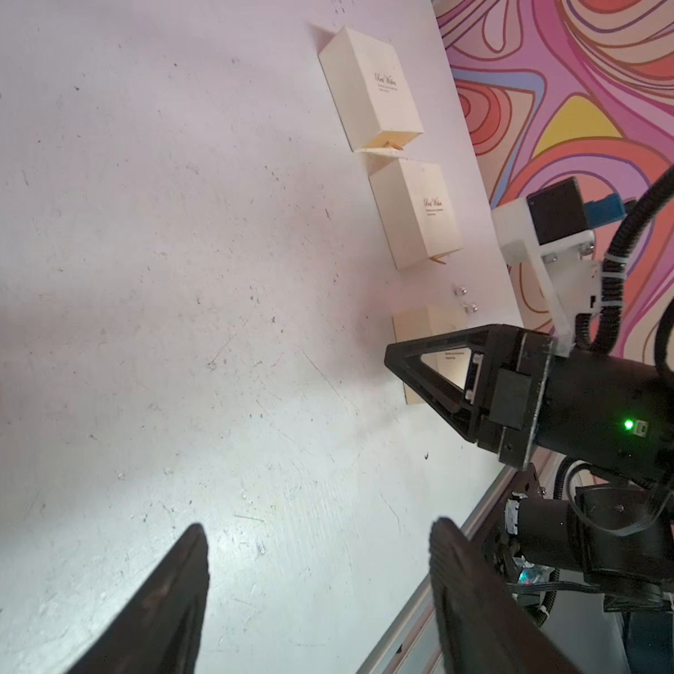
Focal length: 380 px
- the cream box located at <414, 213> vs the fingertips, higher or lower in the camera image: Higher.
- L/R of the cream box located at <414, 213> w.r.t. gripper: Right.
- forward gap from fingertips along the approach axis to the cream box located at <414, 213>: 29.6 centimetres.
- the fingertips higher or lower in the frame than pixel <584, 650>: Higher.
